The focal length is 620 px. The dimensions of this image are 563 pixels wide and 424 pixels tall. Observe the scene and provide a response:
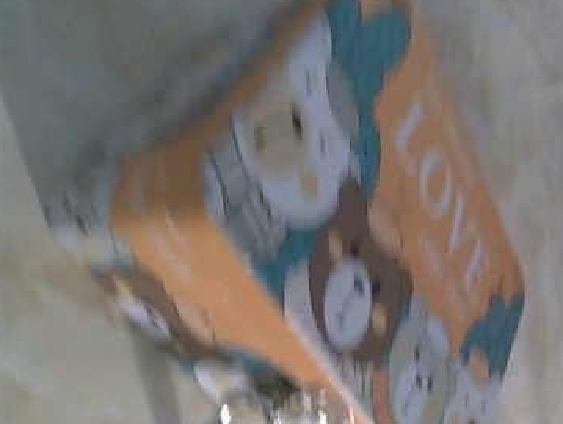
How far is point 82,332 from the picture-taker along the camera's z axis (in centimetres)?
19.5

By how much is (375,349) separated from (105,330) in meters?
0.087

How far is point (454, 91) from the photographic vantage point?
16.32 inches

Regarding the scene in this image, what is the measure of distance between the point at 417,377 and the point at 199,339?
7.4 cm

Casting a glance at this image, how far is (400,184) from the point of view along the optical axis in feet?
0.683

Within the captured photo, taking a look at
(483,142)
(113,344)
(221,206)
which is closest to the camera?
(221,206)

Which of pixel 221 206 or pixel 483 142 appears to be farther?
pixel 483 142

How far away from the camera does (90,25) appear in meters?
0.212

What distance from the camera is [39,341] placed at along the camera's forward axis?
18.5cm

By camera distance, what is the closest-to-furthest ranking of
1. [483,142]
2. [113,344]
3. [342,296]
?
[342,296], [113,344], [483,142]

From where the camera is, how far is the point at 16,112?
190 mm

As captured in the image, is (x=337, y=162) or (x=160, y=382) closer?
(x=337, y=162)

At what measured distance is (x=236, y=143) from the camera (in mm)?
152

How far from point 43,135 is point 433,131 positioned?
0.436 ft

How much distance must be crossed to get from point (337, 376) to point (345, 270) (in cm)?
3.0

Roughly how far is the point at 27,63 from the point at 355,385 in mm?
136

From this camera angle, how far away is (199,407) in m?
0.225

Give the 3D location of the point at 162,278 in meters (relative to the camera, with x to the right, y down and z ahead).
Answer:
(-0.033, 0.019, 0.177)

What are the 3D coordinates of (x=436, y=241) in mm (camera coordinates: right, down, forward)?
(57, 11, 223)

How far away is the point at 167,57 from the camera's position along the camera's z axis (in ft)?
0.769

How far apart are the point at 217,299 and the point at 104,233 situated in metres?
0.037

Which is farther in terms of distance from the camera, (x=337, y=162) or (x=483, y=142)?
(x=483, y=142)

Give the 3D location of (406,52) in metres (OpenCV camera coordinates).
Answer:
(0.044, -0.055, 0.219)
